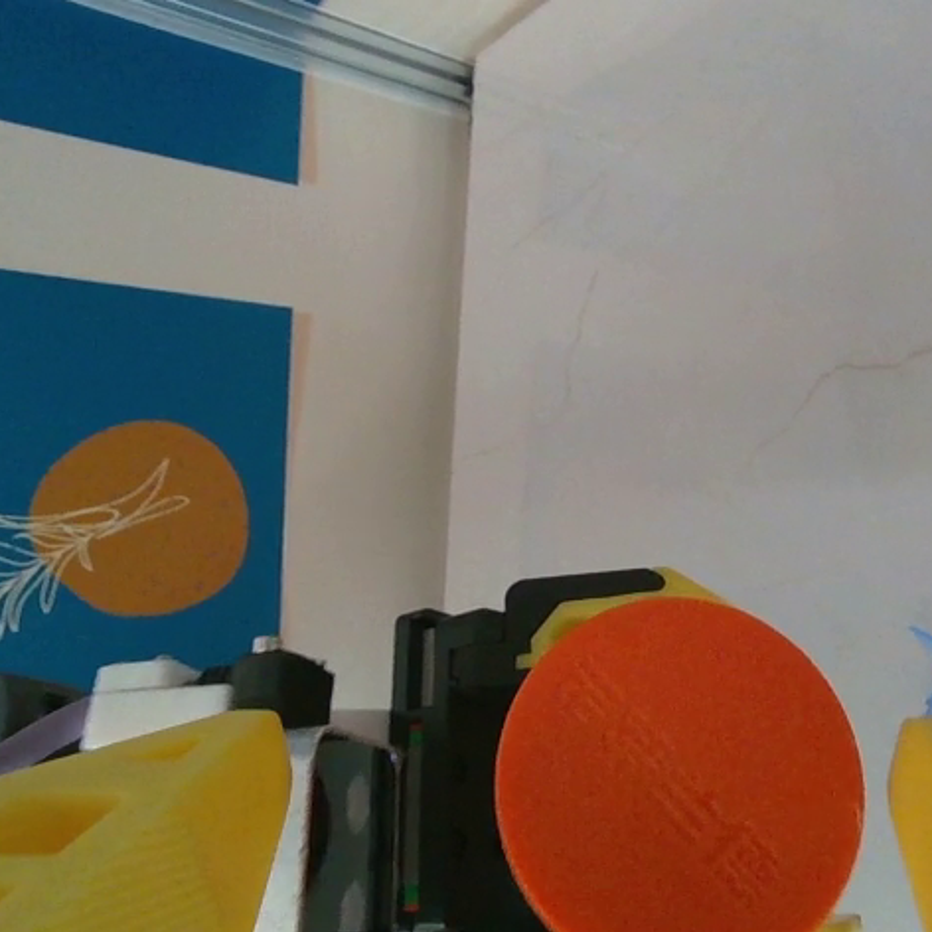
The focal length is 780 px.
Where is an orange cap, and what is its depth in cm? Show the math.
Location: (682, 775)
Opposite edges: (496, 773), (861, 773)
Size in the image = 861 − 496 = 365 px
Actual size ≈ 4.8 cm
Distance = focal length × actual size / size in the image = 780 × 4.8 / 365 = 10.3 cm
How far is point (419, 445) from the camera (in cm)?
75.7
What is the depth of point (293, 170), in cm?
67.8
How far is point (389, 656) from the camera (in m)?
0.751
